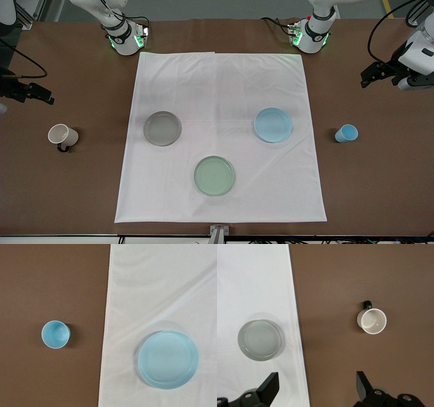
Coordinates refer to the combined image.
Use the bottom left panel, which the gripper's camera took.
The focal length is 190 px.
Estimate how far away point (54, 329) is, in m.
0.583
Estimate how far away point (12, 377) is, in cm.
62.3
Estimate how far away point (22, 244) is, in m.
0.562
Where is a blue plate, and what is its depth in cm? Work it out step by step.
Pixel: (168, 359)
Edges: (137, 360), (198, 360)
Span in the image = 198 - 137 = 61 px
True span ≈ 19.0 cm
Depth = focal length × true span / span in the image = 190 × 19.0 / 61 = 59.2 cm
